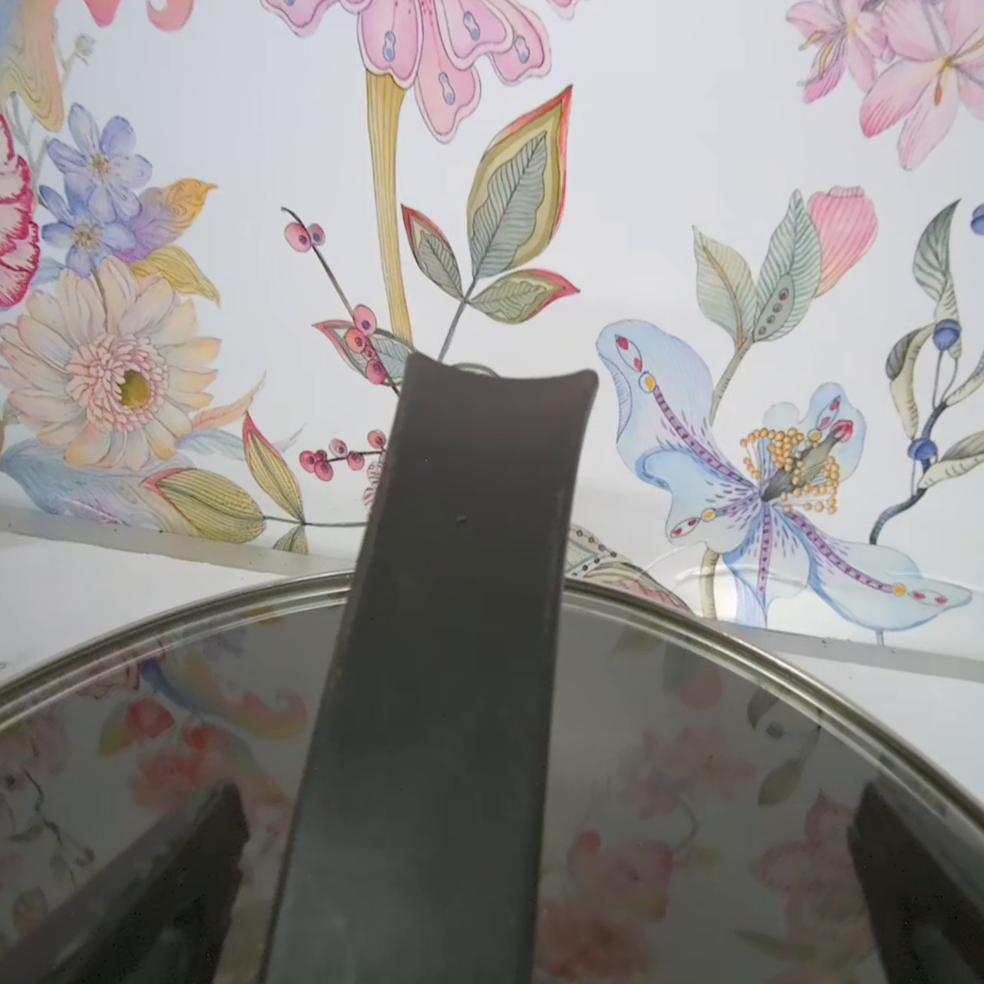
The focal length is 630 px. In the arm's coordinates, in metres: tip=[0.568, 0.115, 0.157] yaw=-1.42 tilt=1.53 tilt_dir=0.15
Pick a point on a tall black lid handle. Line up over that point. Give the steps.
Tall black lid handle: at (446, 652)
Spot straight below the gripper: (550, 820)
Error right in the picture ≈ -0.017 m
Error up in the picture ≈ 0.005 m
Picture right, in the arm's axes = (cos(yaw), sin(yaw)) = (cos(-1.42), sin(-1.42)) = (0.150, -0.989)
Picture up, in the arm's axes = (-sin(yaw), cos(yaw)) = (0.989, 0.150)
Move = error right × picture right + error up × picture up = -0.017 × (0.150, -0.989) + 0.005 × (0.989, 0.150) = (0.002, 0.018) m
Goal = tip + move = (0.568, 0.115) + (0.002, 0.018) = (0.570, 0.133) m
Distance to move = √(0.002² + 0.018²) = 0.018 m
Already lined up (within 0.02 m)? 0.018 < 0.02, so yes
